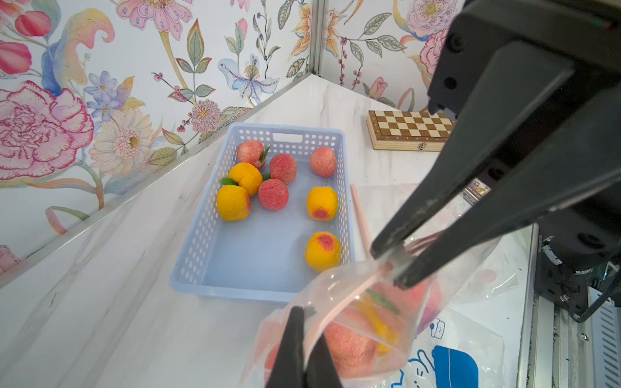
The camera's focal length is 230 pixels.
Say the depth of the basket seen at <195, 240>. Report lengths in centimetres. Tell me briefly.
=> Depth: 34.8 centimeters.
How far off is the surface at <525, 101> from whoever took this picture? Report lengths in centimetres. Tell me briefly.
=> The depth is 7.0 centimeters.
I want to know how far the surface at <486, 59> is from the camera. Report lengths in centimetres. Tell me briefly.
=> Maybe 8.6 centimeters.
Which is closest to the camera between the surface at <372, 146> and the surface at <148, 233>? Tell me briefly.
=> Pretty sure it's the surface at <148, 233>.
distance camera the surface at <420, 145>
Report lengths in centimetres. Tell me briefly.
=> 58.8 centimeters.
